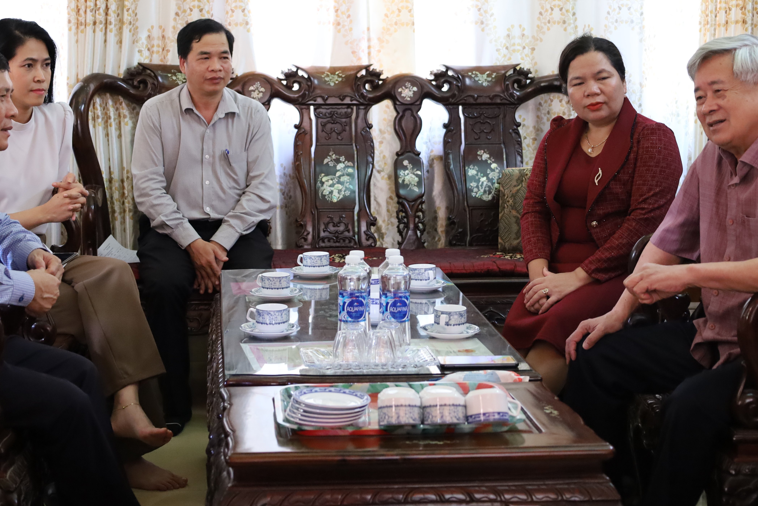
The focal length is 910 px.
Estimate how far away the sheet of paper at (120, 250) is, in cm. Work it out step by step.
Endpoints: (97, 249), (139, 259)
True span ≈ 18.7 cm
Apparent span = √((139 - 97)² + (259 - 249)²) = 43 px
Distance = focal length × true span / apparent span = 910 × 18.7 / 43 = 395.7 cm
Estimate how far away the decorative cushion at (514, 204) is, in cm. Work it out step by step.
Endpoints: (516, 167), (505, 253)
True span ≈ 36.1 cm
Apparent span = √((516 - 505)² + (253 - 167)²) = 87 px
Distance = focal length × true span / apparent span = 910 × 36.1 / 87 = 377.6 cm
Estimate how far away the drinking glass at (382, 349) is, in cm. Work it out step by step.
Endpoints: (381, 329), (381, 365)
True span ≈ 7.7 cm
Apparent span = 365 - 329 = 36 px
Distance = focal length × true span / apparent span = 910 × 7.7 / 36 = 194.6 cm
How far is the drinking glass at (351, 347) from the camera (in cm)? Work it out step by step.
Endpoints: (351, 329), (351, 366)
True span ≈ 7.9 cm
Apparent span = 366 - 329 = 37 px
Distance = focal length × true span / apparent span = 910 × 7.9 / 37 = 194.3 cm
